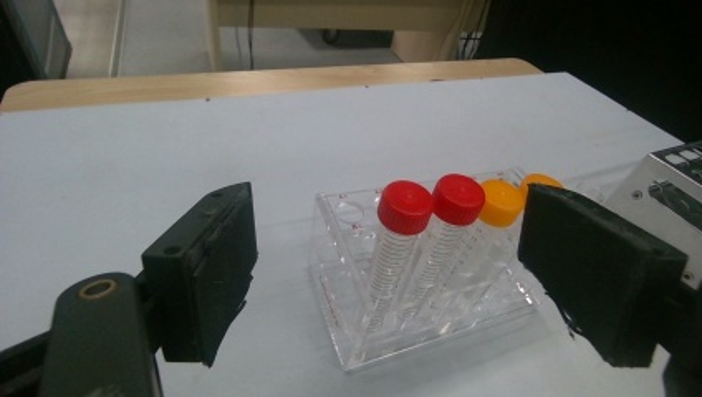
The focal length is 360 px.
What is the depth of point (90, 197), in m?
0.273
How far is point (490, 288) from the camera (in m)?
0.210
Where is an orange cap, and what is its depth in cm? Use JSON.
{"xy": [504, 207], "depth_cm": 15.4}
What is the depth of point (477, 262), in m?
0.186
